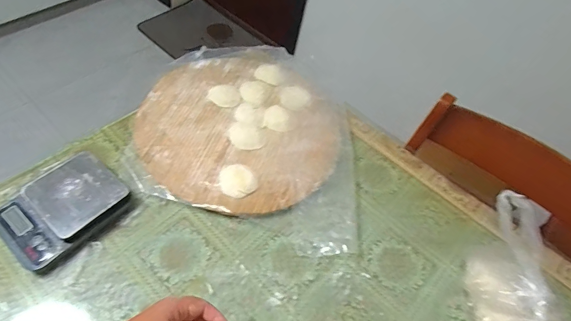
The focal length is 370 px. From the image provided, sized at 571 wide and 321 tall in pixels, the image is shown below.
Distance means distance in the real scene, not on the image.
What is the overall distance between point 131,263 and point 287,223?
260 mm

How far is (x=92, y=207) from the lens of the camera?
55.6cm

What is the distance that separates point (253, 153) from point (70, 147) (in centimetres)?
33.9

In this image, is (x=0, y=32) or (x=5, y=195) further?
(x=0, y=32)

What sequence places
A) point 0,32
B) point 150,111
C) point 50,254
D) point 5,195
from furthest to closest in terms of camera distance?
1. point 0,32
2. point 150,111
3. point 5,195
4. point 50,254

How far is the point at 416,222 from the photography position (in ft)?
2.29

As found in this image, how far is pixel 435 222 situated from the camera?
0.70m

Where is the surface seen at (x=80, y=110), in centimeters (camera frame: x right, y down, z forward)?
(-100.0, -24.5, 172.9)

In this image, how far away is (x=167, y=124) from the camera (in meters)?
0.71

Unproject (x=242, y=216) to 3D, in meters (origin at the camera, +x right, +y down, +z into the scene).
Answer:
(-0.075, 0.097, 0.633)

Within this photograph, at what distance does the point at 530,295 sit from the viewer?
19.55 inches

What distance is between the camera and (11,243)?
509 mm

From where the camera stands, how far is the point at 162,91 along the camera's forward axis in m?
0.75

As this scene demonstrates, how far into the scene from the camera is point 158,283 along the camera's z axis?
550 mm

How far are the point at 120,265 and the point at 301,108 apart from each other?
1.495ft

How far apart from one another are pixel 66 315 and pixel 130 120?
364mm

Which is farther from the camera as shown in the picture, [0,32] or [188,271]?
[0,32]

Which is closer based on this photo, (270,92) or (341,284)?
(341,284)

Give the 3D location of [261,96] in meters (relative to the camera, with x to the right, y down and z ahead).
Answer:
(-0.051, -0.134, 0.780)

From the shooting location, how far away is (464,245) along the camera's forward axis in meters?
0.68

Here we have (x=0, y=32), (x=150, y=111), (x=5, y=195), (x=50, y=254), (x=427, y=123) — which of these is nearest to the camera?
(x=50, y=254)

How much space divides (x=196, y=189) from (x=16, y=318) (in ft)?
1.03

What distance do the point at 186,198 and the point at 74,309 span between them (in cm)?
22.9
